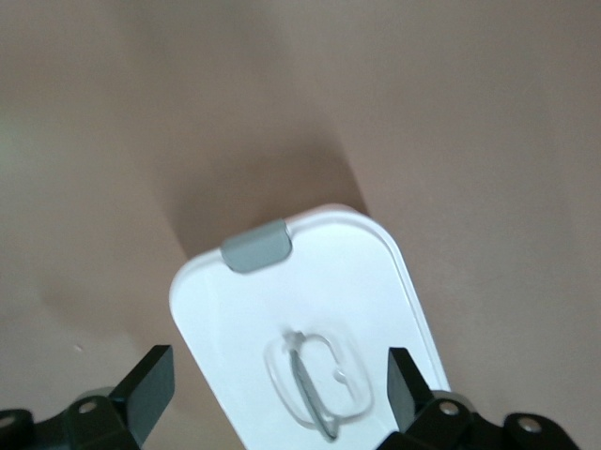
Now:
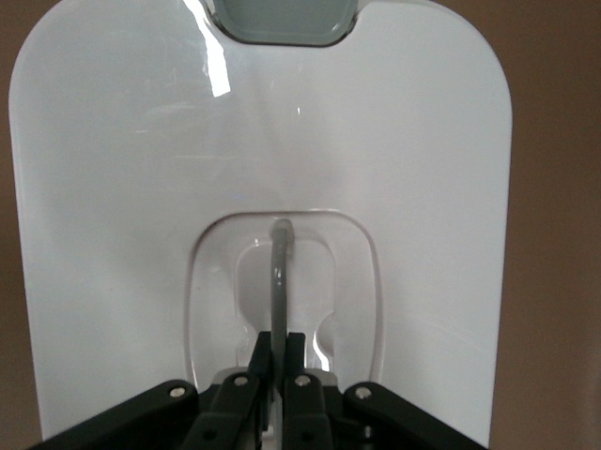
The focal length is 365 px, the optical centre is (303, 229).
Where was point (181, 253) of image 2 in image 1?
out of view
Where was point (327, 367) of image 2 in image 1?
out of view
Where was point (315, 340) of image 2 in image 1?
out of view
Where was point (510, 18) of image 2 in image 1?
out of view
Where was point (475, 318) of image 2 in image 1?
out of view
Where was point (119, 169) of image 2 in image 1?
out of view
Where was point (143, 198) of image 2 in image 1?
out of view
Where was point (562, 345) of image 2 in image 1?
out of view
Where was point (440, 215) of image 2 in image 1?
out of view
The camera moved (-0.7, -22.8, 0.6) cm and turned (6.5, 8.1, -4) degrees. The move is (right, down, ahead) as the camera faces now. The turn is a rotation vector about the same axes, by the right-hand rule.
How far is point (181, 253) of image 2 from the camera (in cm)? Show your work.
Match in image 1: out of view, so can't triangulate
Depth by eye ≈ 16.6 cm
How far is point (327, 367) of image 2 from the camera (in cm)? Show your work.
Match in image 1: out of view, so can't triangulate
Depth by eye ≈ 18.2 cm
